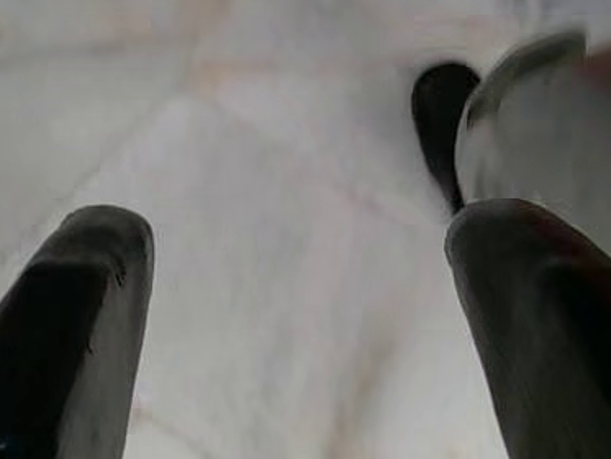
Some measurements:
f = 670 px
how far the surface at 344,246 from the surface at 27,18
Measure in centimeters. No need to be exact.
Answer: ~37 cm
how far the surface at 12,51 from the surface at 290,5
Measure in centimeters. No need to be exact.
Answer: ~27 cm
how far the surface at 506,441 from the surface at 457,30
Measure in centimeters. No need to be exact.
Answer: ~55 cm
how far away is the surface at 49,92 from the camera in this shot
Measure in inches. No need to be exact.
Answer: The surface at 49,92 sits about 25 in away.
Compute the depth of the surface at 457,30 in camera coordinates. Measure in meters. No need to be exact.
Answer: I'd say 0.59 m.
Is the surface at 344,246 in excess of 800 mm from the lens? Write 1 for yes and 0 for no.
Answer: 0
